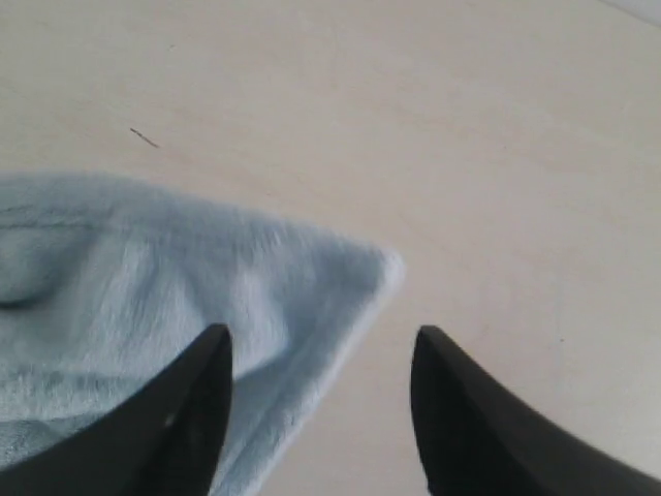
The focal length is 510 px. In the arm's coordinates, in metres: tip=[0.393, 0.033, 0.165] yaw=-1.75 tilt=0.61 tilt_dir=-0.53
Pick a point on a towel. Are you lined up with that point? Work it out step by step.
Towel: pixel (118, 266)
Spot straight below the gripper: (248, 345)
Gap right in the image ≈ -0.071 m
Gap up in the image ≈ 0.040 m
Image right, in the arm's axes = (cos(yaw), sin(yaw)) = (cos(-1.75), sin(-1.75)) = (-0.178, -0.984)
Image up, in the arm's axes = (-sin(yaw), cos(yaw)) = (0.984, -0.178)
Move = gap right · image right + gap up · image up = -0.071 · (-0.178, -0.984) + 0.040 · (0.984, -0.178) = (0.052, 0.063) m
New position = tip + move = (0.393, 0.033) + (0.052, 0.063) = (0.445, 0.096) m
Length of the move = √(0.052² + 0.063²) = 0.082 m
Lined up (within 0.02 m)? 0.082 ≥ 0.02, so no
